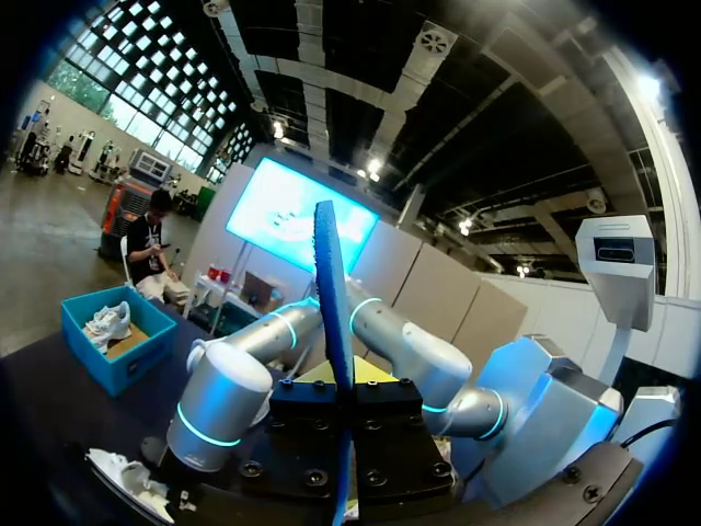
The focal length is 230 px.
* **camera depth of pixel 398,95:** 3.7m.
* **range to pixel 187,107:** 4.4m.
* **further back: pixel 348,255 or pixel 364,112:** Pixel 364,112.
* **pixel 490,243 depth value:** 6.4m.
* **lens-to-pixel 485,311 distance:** 2.2m.
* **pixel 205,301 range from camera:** 2.1m.
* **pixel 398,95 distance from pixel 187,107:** 6.1m.
